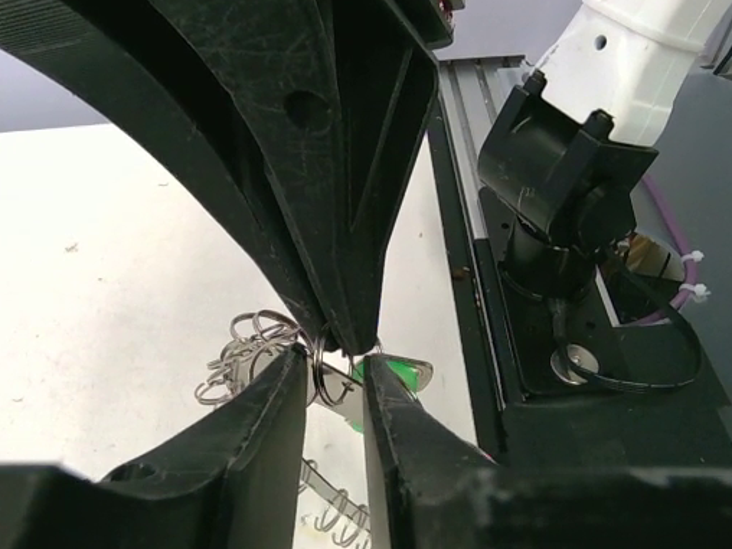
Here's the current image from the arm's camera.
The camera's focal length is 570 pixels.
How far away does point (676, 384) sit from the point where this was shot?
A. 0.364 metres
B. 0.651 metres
A
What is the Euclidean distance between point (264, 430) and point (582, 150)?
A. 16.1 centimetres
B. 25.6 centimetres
B
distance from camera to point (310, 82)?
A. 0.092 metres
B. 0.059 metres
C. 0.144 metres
A
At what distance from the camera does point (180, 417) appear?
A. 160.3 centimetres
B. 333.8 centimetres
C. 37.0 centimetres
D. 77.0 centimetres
C
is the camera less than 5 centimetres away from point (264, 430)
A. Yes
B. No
B
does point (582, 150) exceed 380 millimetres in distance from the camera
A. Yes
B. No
B
